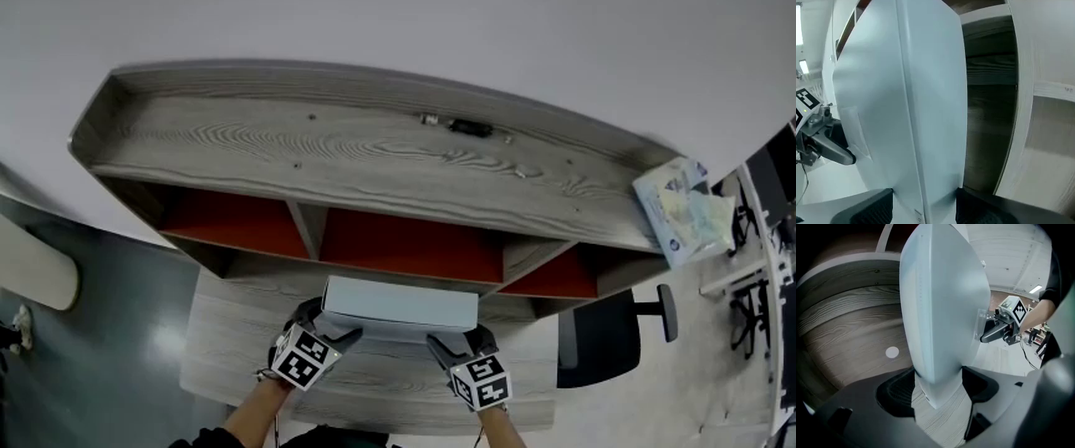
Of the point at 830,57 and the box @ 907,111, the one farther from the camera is the point at 830,57.
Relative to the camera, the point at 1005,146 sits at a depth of 0.206 m.
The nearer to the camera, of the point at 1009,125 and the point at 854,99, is the point at 854,99.
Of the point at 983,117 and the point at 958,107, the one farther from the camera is the point at 983,117.
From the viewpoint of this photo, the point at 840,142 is 0.191 m away.
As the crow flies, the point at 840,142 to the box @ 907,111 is 0.249 m.
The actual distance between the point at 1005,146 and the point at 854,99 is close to 0.265 m.
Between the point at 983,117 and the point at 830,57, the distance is 1.743 m.
